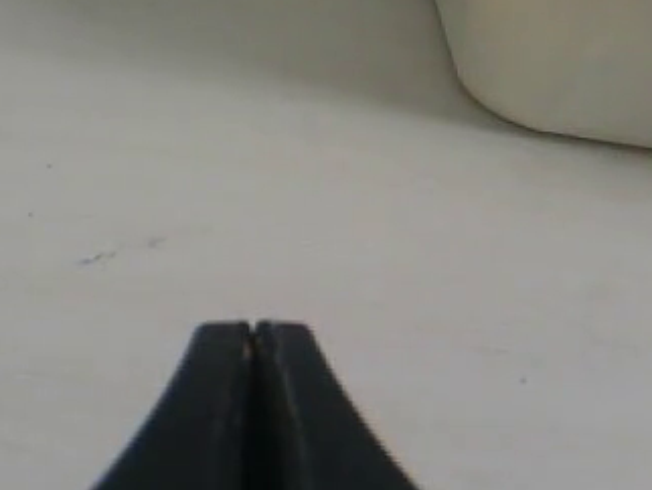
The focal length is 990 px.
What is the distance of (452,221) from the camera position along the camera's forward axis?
0.436 m

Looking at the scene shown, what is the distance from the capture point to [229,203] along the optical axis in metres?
0.413

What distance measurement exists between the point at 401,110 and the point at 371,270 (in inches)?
4.86

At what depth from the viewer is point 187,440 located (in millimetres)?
89

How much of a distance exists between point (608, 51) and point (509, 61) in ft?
0.150

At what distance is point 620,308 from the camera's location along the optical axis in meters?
0.417

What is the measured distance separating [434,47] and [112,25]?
178mm

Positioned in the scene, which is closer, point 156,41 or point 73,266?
point 73,266

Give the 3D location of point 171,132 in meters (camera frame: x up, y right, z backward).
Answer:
(0.050, -0.069, -0.441)

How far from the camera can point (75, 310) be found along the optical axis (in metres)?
0.351

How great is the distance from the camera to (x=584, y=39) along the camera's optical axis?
459 mm

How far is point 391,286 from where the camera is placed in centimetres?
39.6

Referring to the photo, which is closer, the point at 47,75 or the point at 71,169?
the point at 71,169

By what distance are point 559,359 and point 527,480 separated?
6.1 centimetres

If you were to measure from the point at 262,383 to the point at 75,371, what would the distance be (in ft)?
0.805

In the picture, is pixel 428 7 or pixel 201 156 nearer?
pixel 201 156

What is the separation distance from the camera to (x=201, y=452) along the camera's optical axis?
0.088 m

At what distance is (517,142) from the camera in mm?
494

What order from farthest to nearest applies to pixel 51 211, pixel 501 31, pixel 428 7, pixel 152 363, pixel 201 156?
pixel 428 7
pixel 501 31
pixel 201 156
pixel 51 211
pixel 152 363

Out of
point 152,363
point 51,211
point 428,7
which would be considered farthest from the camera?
point 428,7

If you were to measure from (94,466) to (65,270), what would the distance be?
0.084 m

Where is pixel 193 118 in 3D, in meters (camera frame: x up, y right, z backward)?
(0.058, -0.061, -0.453)

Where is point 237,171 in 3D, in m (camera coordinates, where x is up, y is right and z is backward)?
(0.032, -0.038, -0.430)
